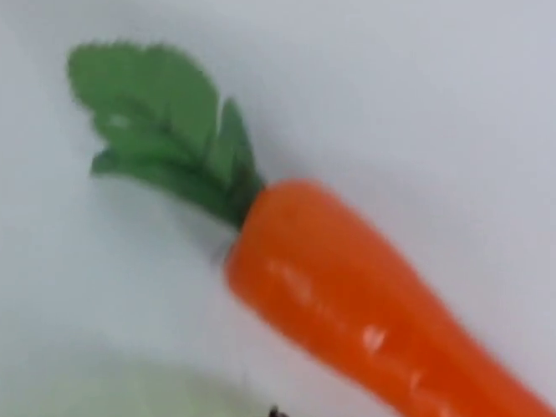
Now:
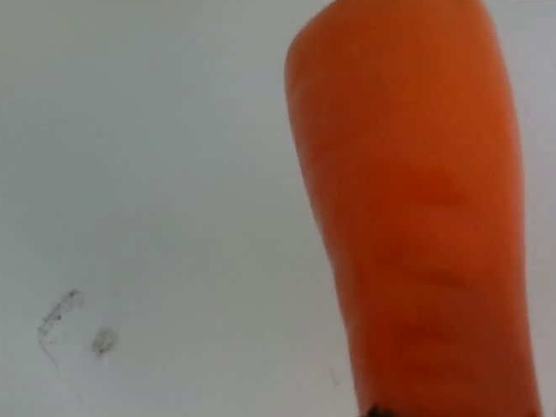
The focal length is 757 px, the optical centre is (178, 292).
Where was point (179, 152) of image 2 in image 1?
[352, 122]
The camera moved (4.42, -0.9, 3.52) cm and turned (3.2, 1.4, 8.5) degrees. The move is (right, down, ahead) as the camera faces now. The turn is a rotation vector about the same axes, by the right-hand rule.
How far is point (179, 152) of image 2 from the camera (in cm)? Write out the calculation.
Same point in image 1: (352, 122)
Lens distortion: small
Corrected for the turn = (352, 122) rotated by (-3.2, -1.4, -8.5) degrees = (307, 144)
Parallax in x = 307 − 179 = 128 px
Pixels from centre = 307 − 178 = 129 px
Depth = (focal length × move right − pixels from centre × move ahead) / parallax = (757 × 4.42 − 129 × 3.52) / 128 = (3345.94 − 454.08) / 128 = 2891.86 / 128 = 22.6 cm
